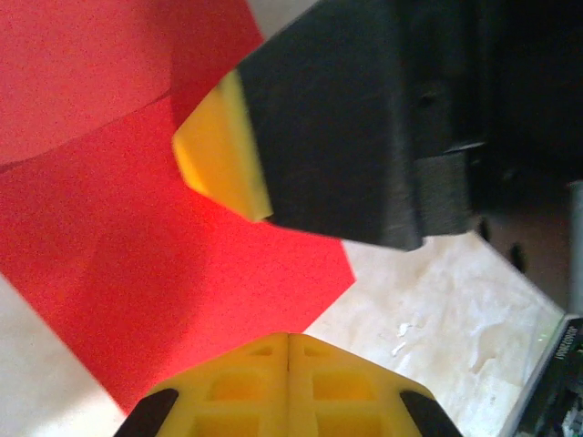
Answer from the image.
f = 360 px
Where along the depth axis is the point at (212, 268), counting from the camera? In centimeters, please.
11.7 cm.
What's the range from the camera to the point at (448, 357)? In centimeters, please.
20.8 cm.
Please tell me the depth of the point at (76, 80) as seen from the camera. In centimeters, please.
9.1 cm.
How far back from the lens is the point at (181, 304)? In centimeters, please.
11.1 cm.
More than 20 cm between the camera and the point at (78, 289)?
No.
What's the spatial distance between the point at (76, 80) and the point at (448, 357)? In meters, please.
0.222 m.
